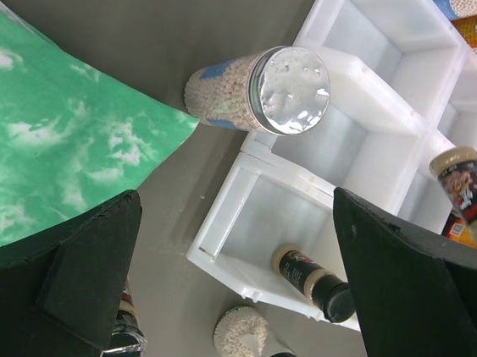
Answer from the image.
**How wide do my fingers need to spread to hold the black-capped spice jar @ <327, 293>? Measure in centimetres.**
About 3.5 centimetres, judging by the image.

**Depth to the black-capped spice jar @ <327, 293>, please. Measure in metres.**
I'd say 0.313 metres.

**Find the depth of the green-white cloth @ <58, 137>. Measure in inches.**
It's 10.4 inches away.

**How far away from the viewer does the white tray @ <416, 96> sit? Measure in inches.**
Close to 15.8 inches.

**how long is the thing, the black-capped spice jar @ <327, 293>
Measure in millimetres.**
It's about 107 millimetres long.

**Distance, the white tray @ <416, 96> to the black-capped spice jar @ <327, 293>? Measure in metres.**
Roughly 0.259 metres in a straight line.

